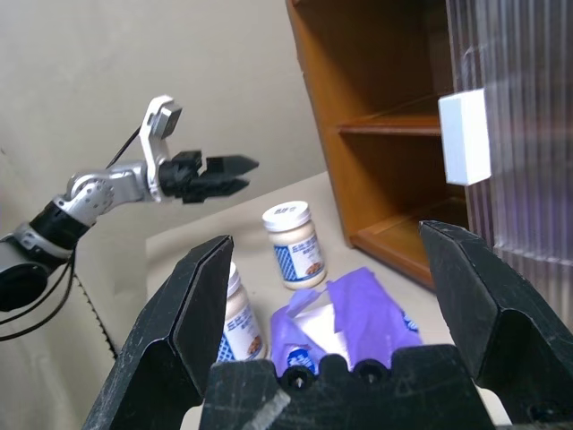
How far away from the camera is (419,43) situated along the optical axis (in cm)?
44.7

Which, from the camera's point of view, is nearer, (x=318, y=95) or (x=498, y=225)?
(x=498, y=225)

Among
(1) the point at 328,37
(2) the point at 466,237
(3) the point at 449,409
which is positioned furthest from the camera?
(1) the point at 328,37

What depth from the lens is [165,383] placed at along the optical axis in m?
0.068

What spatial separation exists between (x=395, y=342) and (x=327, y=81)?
30.1 cm

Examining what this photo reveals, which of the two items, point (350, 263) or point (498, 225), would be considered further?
point (350, 263)

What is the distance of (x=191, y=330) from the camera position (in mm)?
72

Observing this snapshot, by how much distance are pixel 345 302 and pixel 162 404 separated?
0.223m

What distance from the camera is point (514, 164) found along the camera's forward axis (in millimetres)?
210

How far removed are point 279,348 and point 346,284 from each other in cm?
7.9

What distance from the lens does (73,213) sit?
41.9 cm

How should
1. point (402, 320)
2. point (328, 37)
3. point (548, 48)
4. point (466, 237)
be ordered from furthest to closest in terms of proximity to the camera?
point (328, 37) → point (402, 320) → point (548, 48) → point (466, 237)

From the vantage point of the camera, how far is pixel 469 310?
77 millimetres

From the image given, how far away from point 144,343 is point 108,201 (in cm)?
42.4

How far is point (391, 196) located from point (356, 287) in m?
0.224

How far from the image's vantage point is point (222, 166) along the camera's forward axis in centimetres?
45.4

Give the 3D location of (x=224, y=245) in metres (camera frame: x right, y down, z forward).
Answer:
(-0.017, 0.008, 0.098)

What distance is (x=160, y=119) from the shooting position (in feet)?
1.415

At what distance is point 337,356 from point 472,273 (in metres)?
0.036

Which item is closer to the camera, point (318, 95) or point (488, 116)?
point (488, 116)

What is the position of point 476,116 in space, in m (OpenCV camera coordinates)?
(0.120, -0.062, 0.218)

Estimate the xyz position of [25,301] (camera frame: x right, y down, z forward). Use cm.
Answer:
(-31.3, 10.4, 41.2)

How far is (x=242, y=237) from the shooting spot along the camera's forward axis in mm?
584
